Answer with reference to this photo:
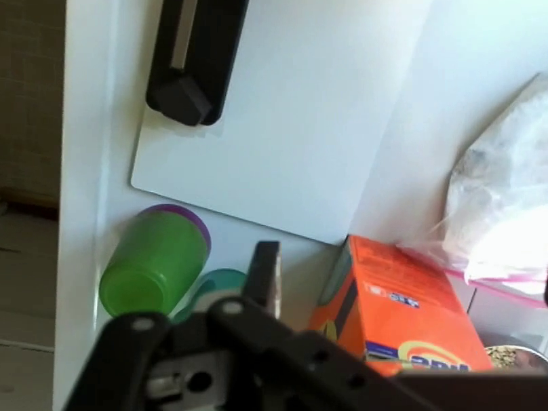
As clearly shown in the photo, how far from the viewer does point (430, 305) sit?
15.06 inches

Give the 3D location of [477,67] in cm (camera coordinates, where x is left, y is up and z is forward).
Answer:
(-16.9, 11.5, 40.1)

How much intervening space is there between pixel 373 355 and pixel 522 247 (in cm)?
20.0

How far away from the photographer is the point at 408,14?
39.0cm

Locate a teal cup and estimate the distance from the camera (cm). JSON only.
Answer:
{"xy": [223, 280], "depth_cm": 46.4}

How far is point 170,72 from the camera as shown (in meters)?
0.405

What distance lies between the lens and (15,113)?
140.5 centimetres

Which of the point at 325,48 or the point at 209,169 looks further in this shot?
the point at 209,169

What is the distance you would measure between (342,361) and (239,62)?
35.7cm

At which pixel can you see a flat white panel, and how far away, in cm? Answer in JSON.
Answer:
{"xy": [300, 131], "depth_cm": 43.0}

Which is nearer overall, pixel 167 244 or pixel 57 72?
pixel 167 244

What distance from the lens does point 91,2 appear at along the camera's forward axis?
0.409m

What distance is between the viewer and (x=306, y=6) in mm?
394

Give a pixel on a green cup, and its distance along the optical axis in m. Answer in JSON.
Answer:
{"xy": [159, 259], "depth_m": 0.392}

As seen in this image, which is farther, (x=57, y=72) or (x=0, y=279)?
(x=57, y=72)

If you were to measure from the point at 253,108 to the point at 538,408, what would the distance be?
36.7 cm

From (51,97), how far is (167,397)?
142.7 centimetres

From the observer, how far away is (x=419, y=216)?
45.2cm

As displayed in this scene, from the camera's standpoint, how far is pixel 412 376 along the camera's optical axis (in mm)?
93

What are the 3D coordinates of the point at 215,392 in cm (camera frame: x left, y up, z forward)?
(1.3, -4.4, 11.7)
